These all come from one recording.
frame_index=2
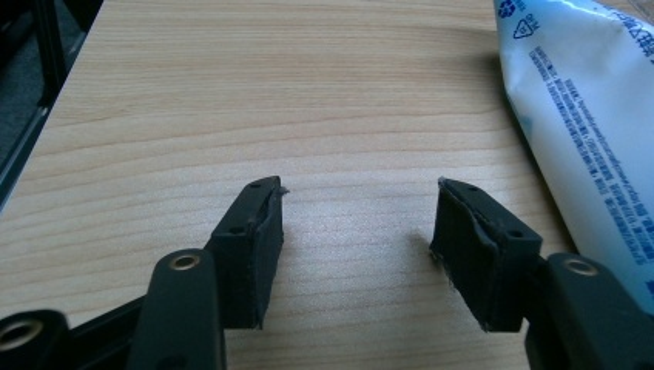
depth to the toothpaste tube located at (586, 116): 106 mm.
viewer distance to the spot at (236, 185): 120 mm.
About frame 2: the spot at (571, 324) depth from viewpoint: 52 mm.
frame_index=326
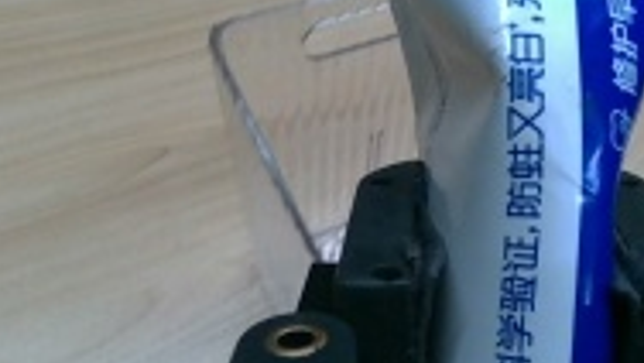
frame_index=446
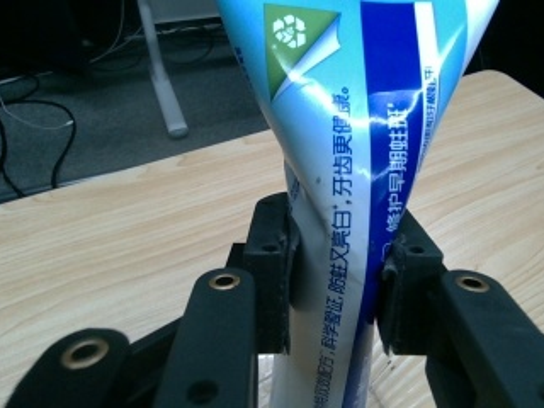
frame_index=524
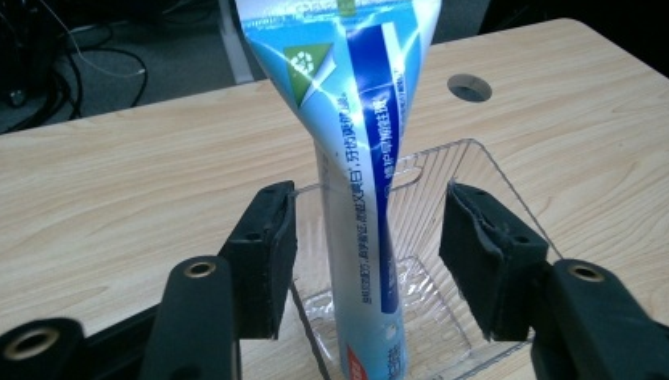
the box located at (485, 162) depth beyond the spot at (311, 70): 72 mm.
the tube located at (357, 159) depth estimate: 103 mm.
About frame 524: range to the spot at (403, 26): 101 mm.
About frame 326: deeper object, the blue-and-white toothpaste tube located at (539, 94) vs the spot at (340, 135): The spot at (340, 135).
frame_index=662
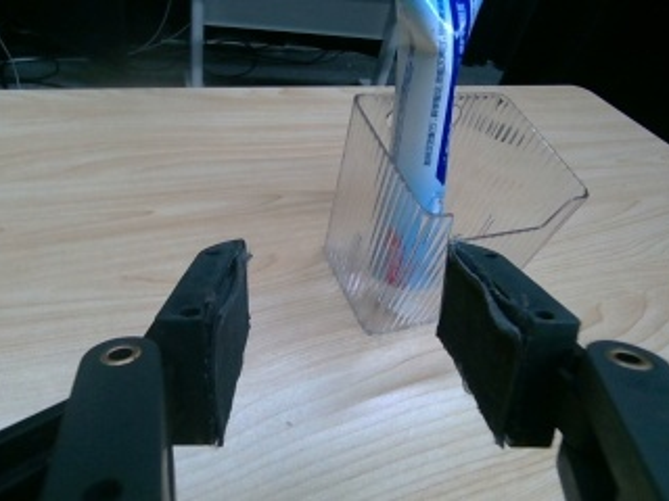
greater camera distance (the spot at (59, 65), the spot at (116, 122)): The spot at (59, 65).
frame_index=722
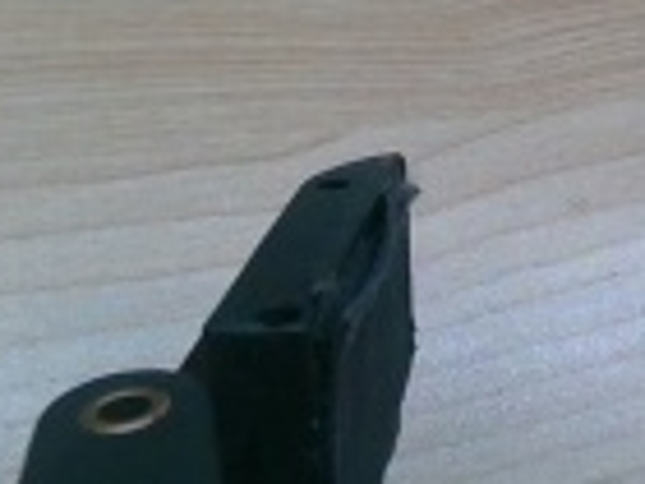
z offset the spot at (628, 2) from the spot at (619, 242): 29 mm.
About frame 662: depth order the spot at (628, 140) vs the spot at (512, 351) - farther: The spot at (628, 140).
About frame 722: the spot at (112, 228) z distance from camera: 161 mm.
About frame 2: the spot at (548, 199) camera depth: 121 mm.
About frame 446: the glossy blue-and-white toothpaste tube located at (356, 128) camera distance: 71 mm.
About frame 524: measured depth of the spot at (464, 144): 171 mm.
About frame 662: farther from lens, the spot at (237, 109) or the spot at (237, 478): The spot at (237, 109).
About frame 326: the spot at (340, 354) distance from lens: 71 mm.
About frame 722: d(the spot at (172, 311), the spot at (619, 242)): 71 mm.
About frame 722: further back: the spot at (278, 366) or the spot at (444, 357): The spot at (444, 357).
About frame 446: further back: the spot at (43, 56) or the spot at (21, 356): The spot at (43, 56).
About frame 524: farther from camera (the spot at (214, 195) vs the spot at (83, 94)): The spot at (83, 94).
